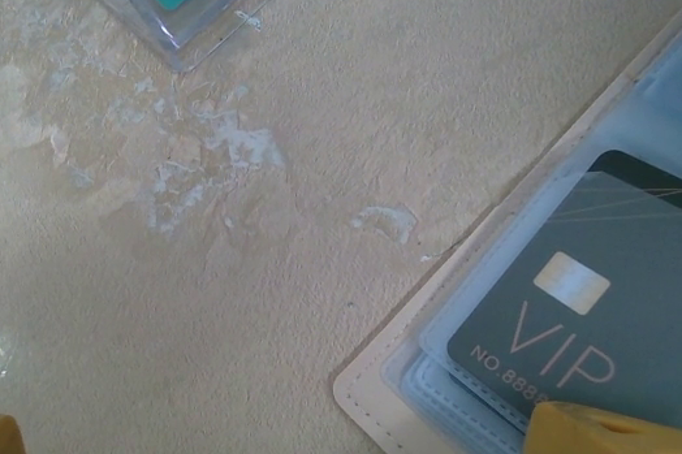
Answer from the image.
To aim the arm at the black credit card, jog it 6.2 centimeters right and 1.7 centimeters up.
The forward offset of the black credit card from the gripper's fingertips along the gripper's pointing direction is 1.6 centimeters.
